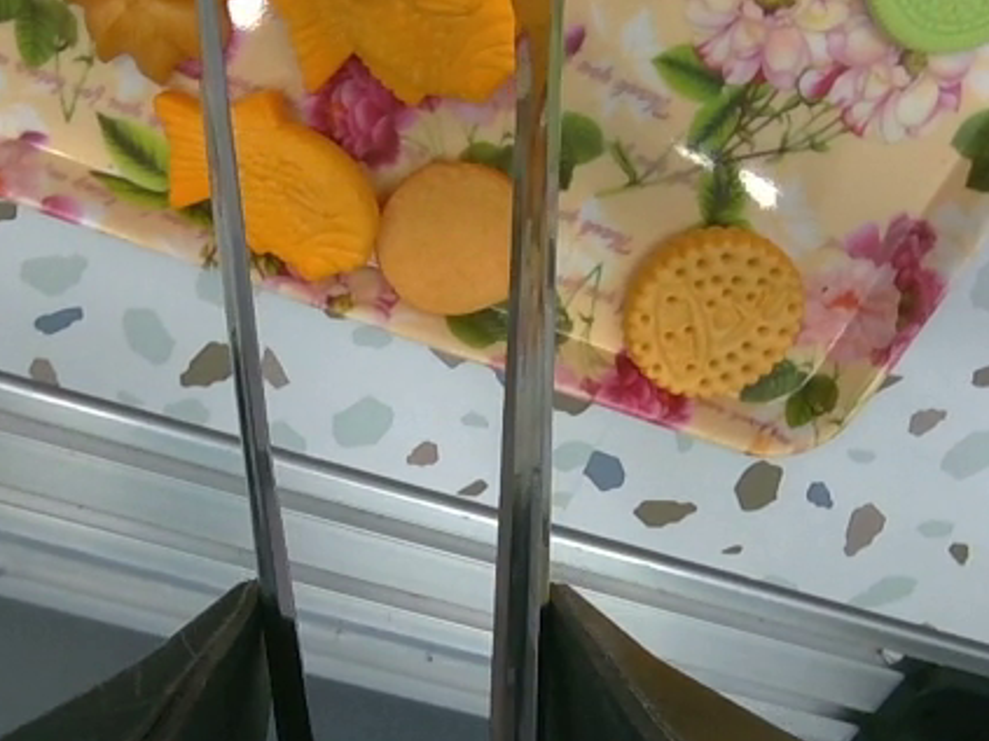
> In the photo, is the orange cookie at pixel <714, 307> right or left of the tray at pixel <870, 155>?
left
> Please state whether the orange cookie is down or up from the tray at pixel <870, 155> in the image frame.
down
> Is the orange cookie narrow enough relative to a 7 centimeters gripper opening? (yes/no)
Yes.
